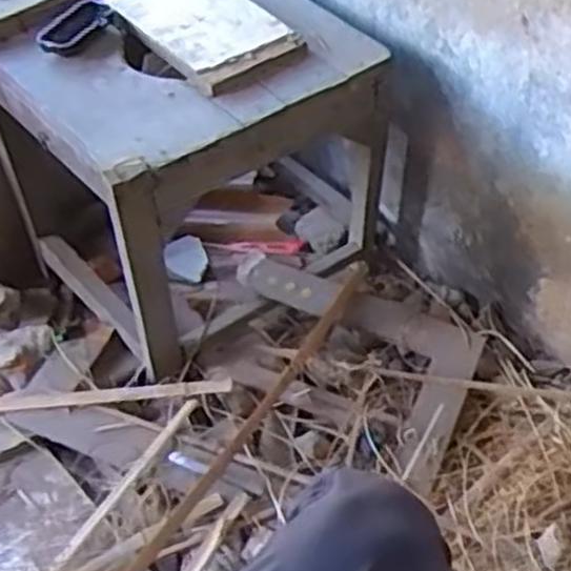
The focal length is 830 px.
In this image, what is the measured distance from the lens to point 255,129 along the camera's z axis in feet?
3.348

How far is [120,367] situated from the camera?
1.273 m

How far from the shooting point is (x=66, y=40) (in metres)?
1.123

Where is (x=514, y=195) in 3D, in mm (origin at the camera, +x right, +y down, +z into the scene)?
(326, -129, 1159)

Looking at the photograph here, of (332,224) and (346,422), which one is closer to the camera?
(346,422)

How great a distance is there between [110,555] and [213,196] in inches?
26.74

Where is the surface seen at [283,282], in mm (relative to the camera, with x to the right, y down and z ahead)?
(-2, -5, 1323)

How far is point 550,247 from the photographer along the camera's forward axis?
3.795ft

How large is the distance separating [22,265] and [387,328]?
1.971 feet

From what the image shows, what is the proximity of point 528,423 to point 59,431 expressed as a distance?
2.181ft

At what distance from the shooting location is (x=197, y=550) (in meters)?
1.082

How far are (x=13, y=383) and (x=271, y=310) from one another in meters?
0.394

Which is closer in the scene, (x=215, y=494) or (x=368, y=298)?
(x=215, y=494)

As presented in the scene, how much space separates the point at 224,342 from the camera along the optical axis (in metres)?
1.293

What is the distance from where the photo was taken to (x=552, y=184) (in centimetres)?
107.3

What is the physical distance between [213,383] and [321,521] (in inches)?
27.93

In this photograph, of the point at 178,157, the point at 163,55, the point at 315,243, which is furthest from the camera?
the point at 315,243

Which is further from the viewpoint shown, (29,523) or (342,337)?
(342,337)

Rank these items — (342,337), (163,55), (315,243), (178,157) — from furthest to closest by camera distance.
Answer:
(315,243) > (342,337) > (163,55) > (178,157)

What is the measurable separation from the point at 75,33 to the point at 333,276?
53.0cm

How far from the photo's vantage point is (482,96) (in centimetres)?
109.6

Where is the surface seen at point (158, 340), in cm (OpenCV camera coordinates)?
(-17.9, 7.8, 121.0)

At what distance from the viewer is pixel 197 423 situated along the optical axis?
48.04 inches
